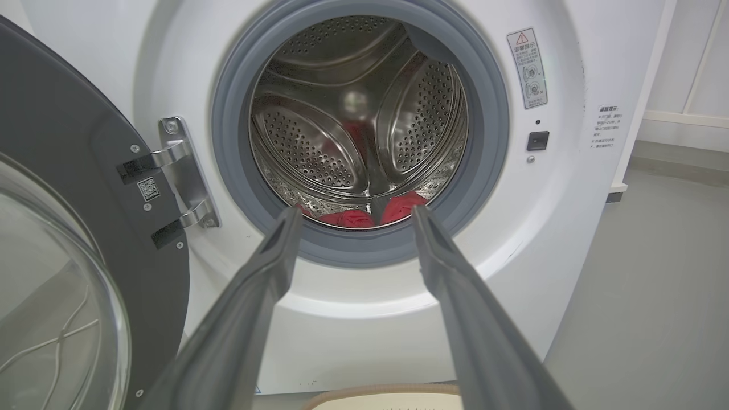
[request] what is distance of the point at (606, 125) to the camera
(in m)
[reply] Estimated at 0.303 m.
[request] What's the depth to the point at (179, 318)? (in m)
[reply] It's 0.314 m away.
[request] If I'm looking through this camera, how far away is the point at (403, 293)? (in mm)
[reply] I'd say 439 mm.
